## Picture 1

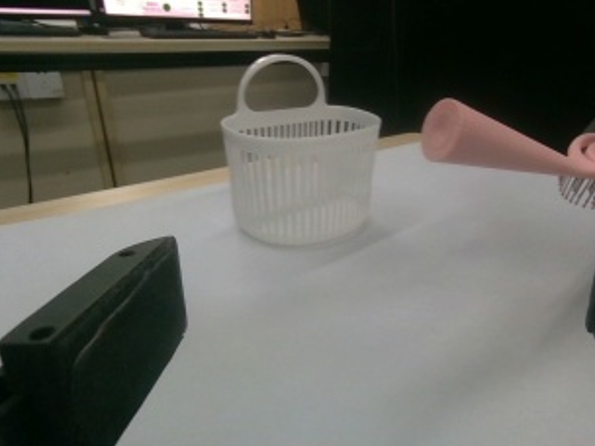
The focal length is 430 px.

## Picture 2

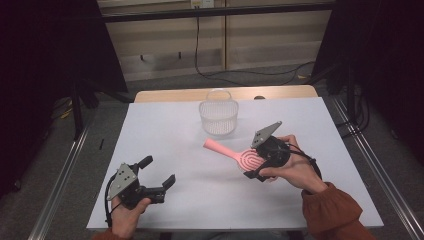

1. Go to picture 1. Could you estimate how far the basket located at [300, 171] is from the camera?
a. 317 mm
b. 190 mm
a. 317 mm
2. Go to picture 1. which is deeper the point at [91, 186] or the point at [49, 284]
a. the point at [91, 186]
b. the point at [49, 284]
a. the point at [91, 186]
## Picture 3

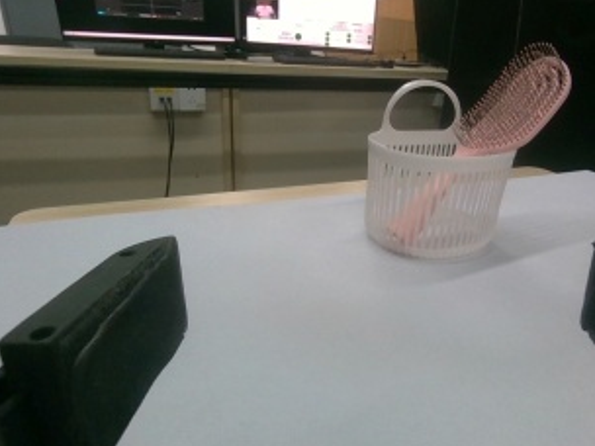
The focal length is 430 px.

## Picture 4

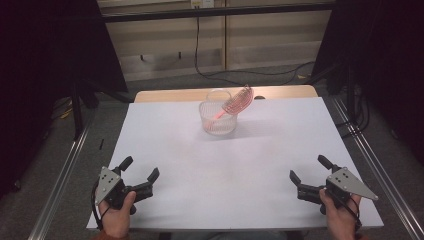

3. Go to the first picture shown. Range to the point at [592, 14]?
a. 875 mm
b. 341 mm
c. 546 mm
a. 875 mm
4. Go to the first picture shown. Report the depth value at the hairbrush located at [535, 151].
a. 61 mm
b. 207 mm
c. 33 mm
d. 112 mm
b. 207 mm
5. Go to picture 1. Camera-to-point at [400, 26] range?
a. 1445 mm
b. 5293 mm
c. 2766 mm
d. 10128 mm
a. 1445 mm
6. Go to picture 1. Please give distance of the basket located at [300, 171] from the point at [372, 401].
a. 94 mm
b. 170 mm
b. 170 mm
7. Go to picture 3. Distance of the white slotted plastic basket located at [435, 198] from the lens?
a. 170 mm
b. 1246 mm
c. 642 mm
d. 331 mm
d. 331 mm
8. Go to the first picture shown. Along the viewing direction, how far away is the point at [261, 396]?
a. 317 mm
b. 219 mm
b. 219 mm
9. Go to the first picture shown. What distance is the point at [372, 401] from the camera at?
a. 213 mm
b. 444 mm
a. 213 mm
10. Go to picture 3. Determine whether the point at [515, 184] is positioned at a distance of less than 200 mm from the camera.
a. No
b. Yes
a. No
